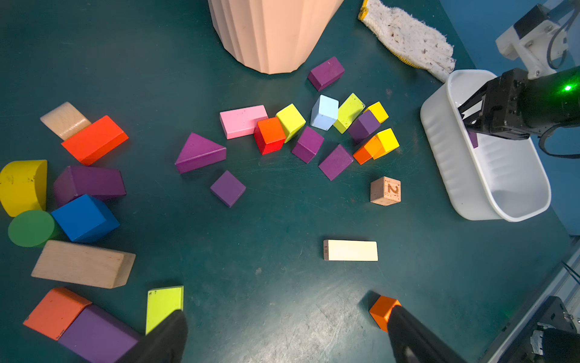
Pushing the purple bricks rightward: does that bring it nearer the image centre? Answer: yes
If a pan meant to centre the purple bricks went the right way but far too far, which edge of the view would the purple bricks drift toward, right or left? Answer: right
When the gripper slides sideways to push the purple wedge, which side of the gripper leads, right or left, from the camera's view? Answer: right
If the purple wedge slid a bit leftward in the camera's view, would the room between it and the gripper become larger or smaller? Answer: smaller
